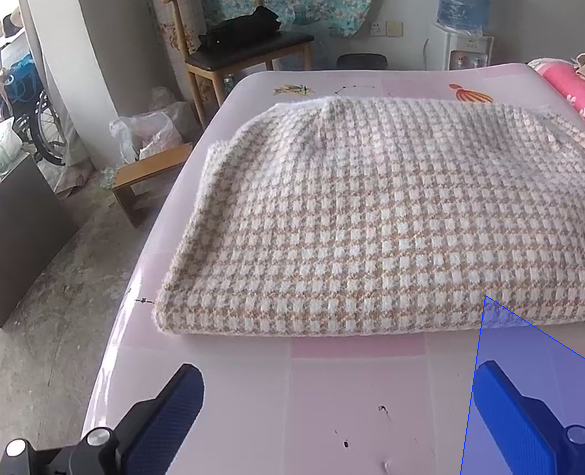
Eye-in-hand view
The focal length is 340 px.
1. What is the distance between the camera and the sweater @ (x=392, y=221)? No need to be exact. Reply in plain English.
Roughly 233 mm.
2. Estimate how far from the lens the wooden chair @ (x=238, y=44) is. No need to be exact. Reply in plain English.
It's roughly 1063 mm from the lens.
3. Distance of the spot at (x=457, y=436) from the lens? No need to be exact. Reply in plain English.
Roughly 167 mm from the viewpoint.
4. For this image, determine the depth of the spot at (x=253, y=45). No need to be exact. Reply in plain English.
I'd estimate 1055 mm.
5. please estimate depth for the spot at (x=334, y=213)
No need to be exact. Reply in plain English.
Roughly 251 mm.
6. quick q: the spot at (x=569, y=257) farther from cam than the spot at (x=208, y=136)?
No
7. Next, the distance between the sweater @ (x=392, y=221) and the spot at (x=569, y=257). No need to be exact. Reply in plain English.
Roughly 137 mm in a straight line.
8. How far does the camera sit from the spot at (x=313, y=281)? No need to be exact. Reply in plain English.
The camera is 224 mm from the spot at (x=313, y=281).
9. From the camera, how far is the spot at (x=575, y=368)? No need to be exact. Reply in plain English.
The depth is 171 mm.
